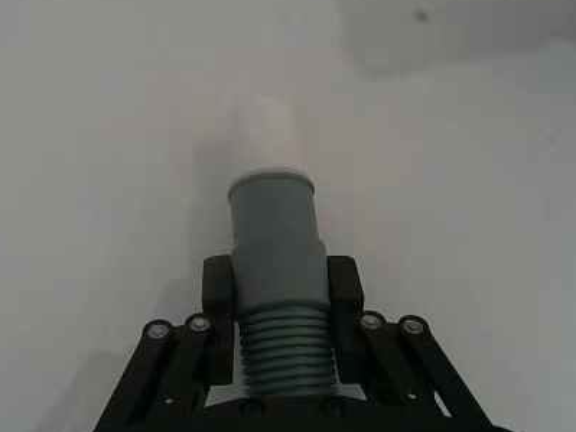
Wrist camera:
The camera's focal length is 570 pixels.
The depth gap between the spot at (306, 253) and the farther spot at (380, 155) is 4.4 cm.
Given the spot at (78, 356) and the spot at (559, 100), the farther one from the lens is the spot at (559, 100).
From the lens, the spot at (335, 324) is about 14.5 cm away.
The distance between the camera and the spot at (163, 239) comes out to 17.6 cm.
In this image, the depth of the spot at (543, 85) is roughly 21.4 cm.
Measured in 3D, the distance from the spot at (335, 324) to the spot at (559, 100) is 13.0 cm.
